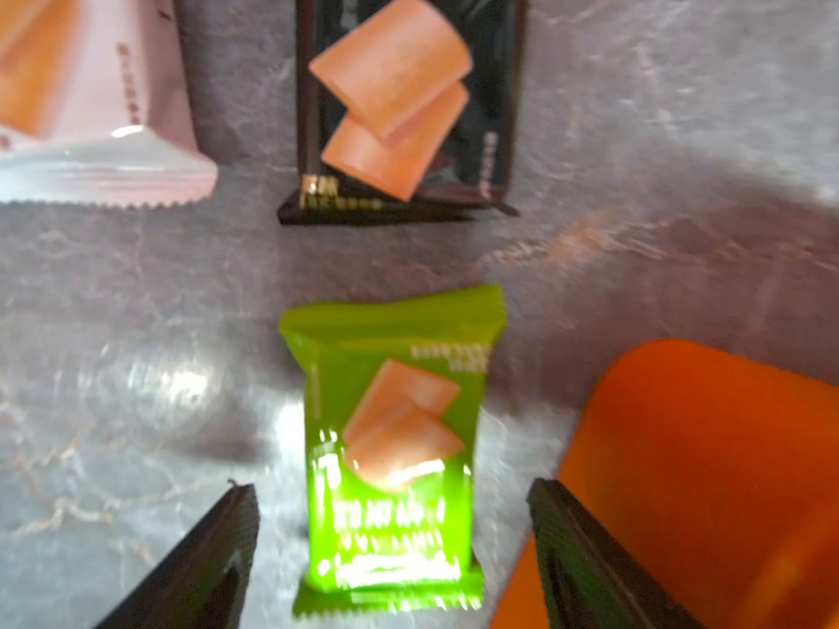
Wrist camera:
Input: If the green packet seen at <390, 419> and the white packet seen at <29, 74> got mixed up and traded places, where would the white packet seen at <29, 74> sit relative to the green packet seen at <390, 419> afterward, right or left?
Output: right
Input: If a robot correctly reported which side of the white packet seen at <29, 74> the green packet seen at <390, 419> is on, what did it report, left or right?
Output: right
